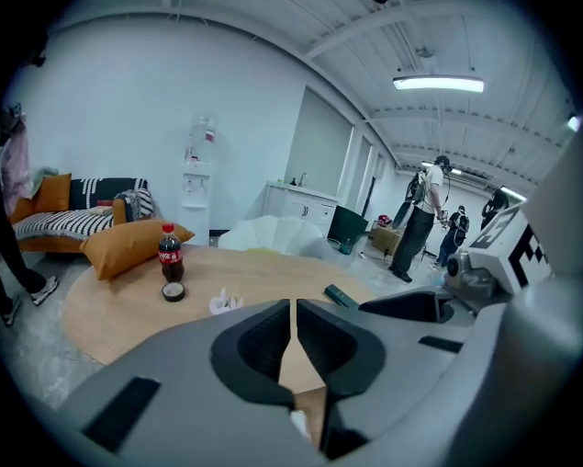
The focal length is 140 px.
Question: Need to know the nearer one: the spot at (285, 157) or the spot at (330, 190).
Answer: The spot at (285, 157).

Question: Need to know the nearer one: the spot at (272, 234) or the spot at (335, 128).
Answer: The spot at (272, 234).

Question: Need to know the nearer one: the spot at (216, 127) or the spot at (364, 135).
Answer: The spot at (216, 127).

